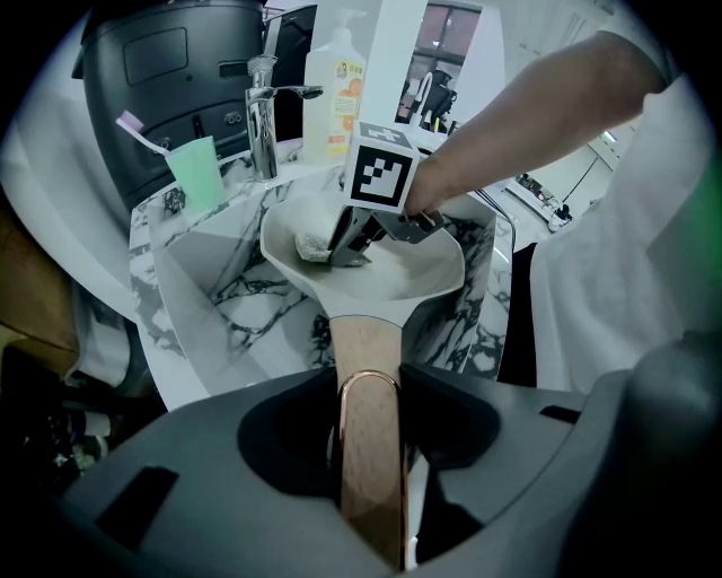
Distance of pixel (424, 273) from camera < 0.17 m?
no
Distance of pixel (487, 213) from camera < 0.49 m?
yes
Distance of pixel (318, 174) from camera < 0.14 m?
no
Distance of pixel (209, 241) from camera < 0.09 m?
no
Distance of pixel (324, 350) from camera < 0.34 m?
yes
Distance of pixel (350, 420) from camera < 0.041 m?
no
